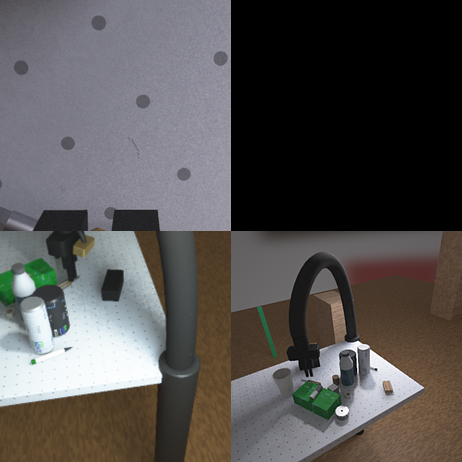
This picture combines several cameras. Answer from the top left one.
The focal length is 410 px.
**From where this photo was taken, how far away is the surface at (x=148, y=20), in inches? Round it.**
5 in

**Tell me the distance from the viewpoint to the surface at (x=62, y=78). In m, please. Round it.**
0.13 m

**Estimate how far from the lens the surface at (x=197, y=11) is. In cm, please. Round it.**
12 cm

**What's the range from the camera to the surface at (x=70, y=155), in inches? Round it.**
5 in

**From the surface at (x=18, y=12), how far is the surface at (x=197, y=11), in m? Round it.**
0.05 m

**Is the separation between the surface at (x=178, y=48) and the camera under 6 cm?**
no

